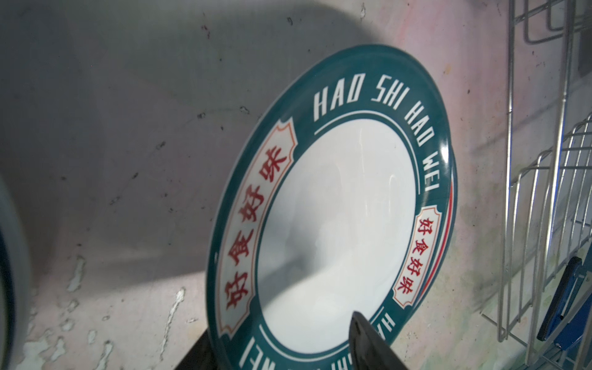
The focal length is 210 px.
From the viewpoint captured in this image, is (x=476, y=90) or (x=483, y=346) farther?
(x=483, y=346)

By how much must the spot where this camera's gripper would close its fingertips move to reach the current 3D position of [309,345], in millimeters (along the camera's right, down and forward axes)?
(14, 30, 33)

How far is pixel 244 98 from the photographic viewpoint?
10.5cm

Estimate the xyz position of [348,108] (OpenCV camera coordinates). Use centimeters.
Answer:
(2.9, -4.2, 9.9)

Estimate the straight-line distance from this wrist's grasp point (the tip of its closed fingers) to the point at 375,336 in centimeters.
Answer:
3.8

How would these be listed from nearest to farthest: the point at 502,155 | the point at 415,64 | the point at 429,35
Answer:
the point at 415,64, the point at 429,35, the point at 502,155

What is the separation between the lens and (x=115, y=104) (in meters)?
0.086

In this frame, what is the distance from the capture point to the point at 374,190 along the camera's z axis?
136mm

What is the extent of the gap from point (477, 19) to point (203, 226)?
236mm

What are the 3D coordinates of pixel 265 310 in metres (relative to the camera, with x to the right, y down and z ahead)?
(-0.012, 0.054, 0.112)

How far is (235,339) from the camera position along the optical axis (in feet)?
0.276

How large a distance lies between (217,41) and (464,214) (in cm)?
24.8

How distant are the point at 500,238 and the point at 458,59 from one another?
0.681ft

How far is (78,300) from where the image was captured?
0.096 metres

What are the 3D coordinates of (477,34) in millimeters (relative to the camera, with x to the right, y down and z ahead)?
(143, -119, 158)

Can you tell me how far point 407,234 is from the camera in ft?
0.525

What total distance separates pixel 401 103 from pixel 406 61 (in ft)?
0.063

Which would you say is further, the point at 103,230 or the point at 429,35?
the point at 429,35

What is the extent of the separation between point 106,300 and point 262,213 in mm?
87

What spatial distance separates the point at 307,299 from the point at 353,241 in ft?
0.154

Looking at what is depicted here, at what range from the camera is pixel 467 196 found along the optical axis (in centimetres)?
20.0

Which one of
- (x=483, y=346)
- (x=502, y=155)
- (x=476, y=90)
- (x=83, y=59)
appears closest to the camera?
(x=83, y=59)

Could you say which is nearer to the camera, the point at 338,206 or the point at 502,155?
the point at 338,206

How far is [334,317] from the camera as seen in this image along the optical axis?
14.3 centimetres

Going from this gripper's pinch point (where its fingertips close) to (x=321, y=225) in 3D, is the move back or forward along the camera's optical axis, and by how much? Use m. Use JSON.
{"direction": "forward", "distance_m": 0.031}

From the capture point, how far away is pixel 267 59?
105mm

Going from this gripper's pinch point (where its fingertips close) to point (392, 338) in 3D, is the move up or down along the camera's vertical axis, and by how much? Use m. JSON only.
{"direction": "down", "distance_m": 0.049}
